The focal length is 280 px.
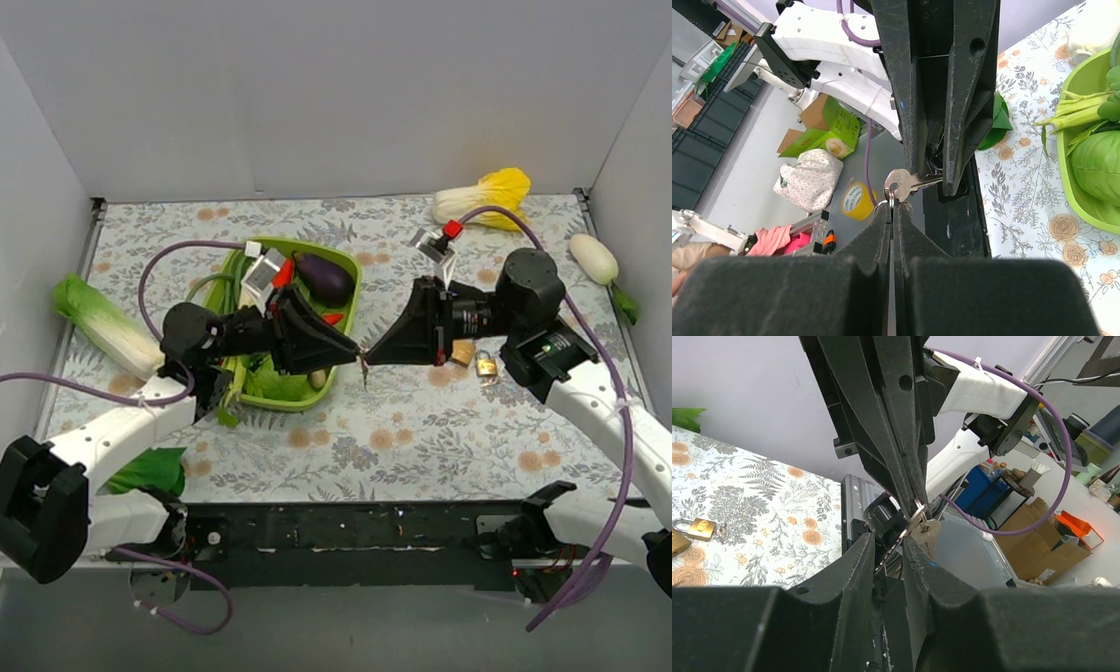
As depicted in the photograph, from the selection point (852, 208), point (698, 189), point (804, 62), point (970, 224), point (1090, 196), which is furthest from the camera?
point (698, 189)

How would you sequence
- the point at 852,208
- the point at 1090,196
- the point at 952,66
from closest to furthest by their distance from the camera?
1. the point at 952,66
2. the point at 1090,196
3. the point at 852,208

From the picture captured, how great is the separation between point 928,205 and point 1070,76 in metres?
0.344

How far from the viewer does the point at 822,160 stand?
35.02 inches

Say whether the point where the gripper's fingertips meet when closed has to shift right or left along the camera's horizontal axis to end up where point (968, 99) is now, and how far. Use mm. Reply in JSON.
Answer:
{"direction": "right", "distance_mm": 40}

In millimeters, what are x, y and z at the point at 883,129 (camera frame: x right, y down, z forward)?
(-43, -136, 897)

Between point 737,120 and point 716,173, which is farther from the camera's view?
point 737,120

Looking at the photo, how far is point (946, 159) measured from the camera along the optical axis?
0.487 ft

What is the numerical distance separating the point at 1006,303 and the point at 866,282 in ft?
0.073

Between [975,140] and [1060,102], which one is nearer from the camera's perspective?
[975,140]

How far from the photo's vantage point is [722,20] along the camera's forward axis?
0.804m

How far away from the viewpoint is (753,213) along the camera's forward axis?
211.5cm

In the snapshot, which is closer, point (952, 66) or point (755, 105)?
point (952, 66)

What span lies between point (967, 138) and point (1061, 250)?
0.297 meters

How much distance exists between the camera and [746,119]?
7.856 feet

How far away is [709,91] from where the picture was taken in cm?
225.6

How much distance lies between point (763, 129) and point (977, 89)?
2.616 meters

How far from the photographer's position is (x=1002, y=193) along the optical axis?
48.4cm

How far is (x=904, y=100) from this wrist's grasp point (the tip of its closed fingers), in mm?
59

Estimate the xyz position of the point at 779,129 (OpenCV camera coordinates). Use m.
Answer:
(-1.092, -0.392, 2.562)

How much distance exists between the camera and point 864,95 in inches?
18.67

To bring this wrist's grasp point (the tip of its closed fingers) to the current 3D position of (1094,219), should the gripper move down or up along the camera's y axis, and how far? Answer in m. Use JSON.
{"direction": "down", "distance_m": 0.034}

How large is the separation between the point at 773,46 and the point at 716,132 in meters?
2.169

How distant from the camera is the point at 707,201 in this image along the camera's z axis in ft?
6.367

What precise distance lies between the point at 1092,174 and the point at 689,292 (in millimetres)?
376

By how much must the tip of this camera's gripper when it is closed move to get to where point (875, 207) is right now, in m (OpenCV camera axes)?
(-0.053, 0.076, 0.571)

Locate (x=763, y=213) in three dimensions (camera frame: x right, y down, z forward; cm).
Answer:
(-104.7, 33.3, 216.6)
